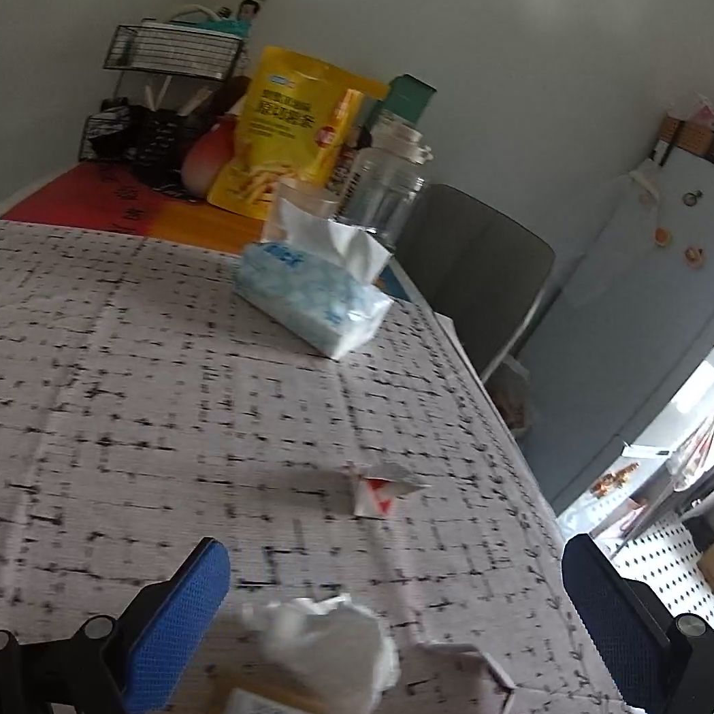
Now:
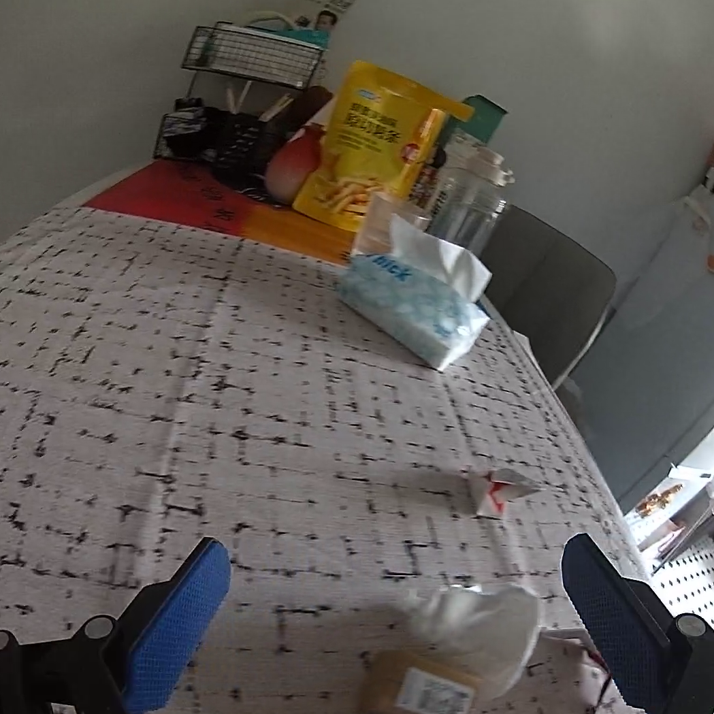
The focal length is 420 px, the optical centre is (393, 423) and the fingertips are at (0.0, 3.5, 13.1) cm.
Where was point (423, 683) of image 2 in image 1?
[250, 705]
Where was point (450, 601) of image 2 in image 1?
[280, 619]
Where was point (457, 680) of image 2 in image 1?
[292, 705]
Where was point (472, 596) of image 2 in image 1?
[299, 615]
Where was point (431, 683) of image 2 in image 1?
[260, 706]
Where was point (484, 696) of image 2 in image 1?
out of view
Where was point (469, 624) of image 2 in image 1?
[303, 645]
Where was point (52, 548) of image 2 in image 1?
out of view
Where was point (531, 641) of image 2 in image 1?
[382, 664]
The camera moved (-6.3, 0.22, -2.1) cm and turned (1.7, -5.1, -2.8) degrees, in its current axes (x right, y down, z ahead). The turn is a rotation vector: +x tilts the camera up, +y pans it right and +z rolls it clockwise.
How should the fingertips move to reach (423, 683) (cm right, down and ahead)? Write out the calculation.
In image 1: (250, 705)
Lens distortion: too large to triangulate
Estimated depth ≈ 15.5 cm
Right of the camera ≈ 1.3 cm
Down from the camera ≈ 11.1 cm
Offset = (right, down, depth) − fingertips = (1.3, 11.1, 15.5) − (0.0, 3.5, 13.1) = (1.3, 7.6, 2.4) cm
If I closed now, would that point be between the fingertips? no
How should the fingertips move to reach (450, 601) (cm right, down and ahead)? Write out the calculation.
In image 1: (280, 619)
Lens distortion: too large to triangulate
Estimated depth ≈ 18.0 cm
Right of the camera ≈ 2.7 cm
Down from the camera ≈ 8.2 cm
Offset = (right, down, depth) − fingertips = (2.7, 8.2, 18.0) − (0.0, 3.5, 13.1) = (2.7, 4.7, 4.9) cm
If I closed now, would that point be between the fingertips? no
